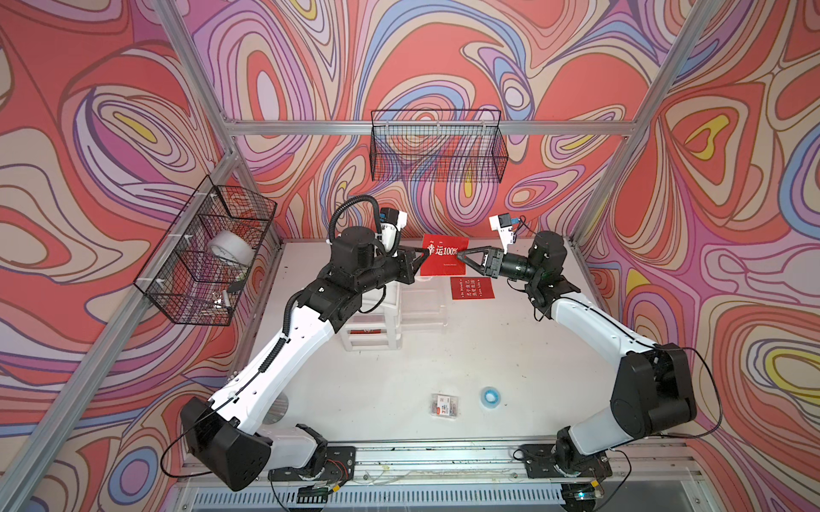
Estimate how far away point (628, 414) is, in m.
0.47
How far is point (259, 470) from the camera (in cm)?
44.7
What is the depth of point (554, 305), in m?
0.61
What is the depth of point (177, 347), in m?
0.75
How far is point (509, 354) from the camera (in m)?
0.92
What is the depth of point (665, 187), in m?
0.82
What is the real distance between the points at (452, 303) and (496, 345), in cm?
19.6
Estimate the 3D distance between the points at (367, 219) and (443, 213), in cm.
29.1
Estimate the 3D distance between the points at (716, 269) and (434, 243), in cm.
61.5
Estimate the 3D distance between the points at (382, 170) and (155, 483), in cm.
98.9
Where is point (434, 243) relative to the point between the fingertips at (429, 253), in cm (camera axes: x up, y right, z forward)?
2.2, 1.2, 0.7
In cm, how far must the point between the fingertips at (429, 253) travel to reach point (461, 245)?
11.4
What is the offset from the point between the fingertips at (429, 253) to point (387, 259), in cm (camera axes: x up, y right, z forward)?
-1.7, -8.5, -8.3
